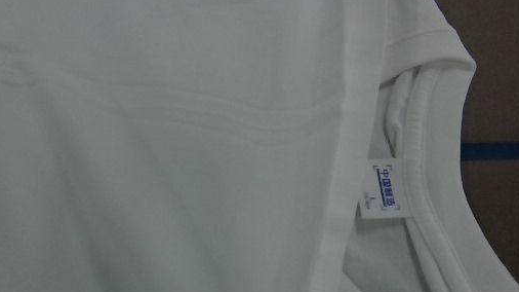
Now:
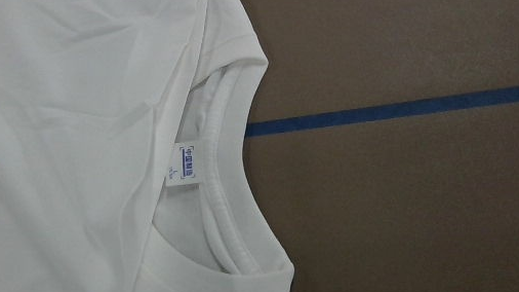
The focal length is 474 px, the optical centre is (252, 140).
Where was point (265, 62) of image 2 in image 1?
[472, 66]
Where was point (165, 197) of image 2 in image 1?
[356, 233]
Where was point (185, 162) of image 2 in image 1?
[382, 187]
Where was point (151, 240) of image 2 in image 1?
out of view
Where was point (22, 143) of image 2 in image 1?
[129, 133]
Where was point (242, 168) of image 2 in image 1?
[466, 202]
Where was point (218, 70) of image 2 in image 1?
[410, 70]
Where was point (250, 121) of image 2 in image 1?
[463, 141]
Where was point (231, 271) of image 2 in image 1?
out of view
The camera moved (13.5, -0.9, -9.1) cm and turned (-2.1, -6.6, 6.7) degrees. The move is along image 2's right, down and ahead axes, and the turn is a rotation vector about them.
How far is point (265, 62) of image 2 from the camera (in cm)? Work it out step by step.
Same point in image 1: (472, 66)
Lens distortion: small
Without the rotation = (472, 66) rotated by (2.1, 6.6, -6.7) degrees = (532, 13)
Shift in x = 532 - 265 = 267 px
Pixels from centre = 532 - 252 = 280 px
Depth = (focal length * move right - pixels from centre * move ahead) / shift = (474 * 13.5 - 280 * (-9.1)) / 267 = (6399 - (-2548)) / 267 = 8947 / 267 = 33.5 cm
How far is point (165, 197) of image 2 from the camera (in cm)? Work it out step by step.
Same point in image 1: (356, 233)
Lens distortion: small
Without the rotation = (356, 233) rotated by (2.1, 6.6, -6.7) degrees = (424, 202)
Shift in x = 424 - 165 = 259 px
Pixels from centre = 424 - 252 = 172 px
Depth = (focal length * move right - pixels from centre * move ahead) / shift = (474 * 13.5 - 172 * (-9.1)) / 259 = (6399 - (-1565.2)) / 259 = 7964.2 / 259 = 30.7 cm
